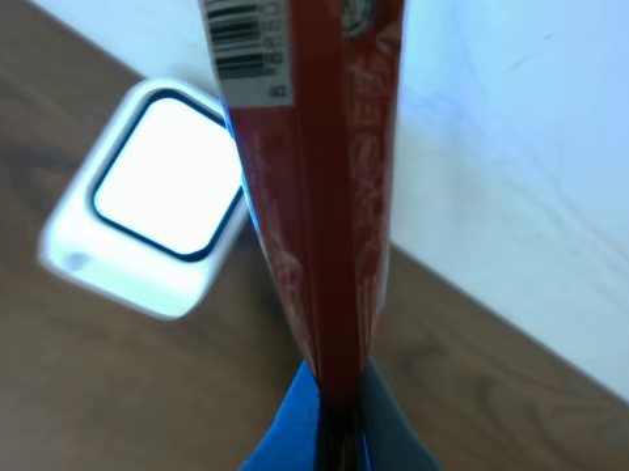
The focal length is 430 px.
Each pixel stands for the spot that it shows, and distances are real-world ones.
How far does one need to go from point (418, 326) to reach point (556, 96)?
0.240 meters

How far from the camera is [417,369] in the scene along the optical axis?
0.379m

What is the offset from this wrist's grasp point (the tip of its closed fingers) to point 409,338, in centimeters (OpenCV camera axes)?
(8.3, 5.9, 28.9)

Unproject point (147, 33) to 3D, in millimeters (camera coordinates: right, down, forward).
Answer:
(-112, -135, 286)

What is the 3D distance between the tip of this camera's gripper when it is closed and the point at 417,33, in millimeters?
187

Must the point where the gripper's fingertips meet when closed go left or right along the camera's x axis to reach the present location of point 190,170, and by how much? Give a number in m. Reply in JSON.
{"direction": "left", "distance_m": 0.073}

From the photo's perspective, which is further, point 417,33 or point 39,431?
point 39,431

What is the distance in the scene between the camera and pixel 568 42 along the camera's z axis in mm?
188

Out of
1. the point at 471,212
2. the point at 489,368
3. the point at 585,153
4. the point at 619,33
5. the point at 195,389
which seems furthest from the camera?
the point at 489,368

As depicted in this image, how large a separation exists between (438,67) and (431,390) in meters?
0.281

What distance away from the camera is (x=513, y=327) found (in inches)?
17.77

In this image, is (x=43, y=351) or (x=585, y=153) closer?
(x=585, y=153)

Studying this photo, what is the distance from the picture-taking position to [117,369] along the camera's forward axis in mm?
271

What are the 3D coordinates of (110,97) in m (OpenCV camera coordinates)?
(-0.149, -0.101, 0.314)

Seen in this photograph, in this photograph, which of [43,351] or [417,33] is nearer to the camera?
[417,33]

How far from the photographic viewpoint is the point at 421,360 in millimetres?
383

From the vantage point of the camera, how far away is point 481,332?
42.8 centimetres

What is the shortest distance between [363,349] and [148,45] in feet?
0.965

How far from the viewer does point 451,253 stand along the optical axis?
0.375 m

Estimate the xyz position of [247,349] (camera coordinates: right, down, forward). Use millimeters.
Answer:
(-49, 84, 313)

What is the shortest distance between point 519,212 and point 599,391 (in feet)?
1.135

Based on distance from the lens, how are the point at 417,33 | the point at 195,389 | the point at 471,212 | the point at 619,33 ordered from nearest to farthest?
the point at 619,33 → the point at 417,33 → the point at 195,389 → the point at 471,212

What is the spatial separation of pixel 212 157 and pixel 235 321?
12.7 centimetres

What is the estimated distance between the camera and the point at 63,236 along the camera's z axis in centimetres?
22.3

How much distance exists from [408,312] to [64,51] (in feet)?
1.129

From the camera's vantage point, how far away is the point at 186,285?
0.242 m

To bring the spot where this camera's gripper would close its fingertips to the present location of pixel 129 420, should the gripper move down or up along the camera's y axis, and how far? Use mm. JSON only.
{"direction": "down", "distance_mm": 80}
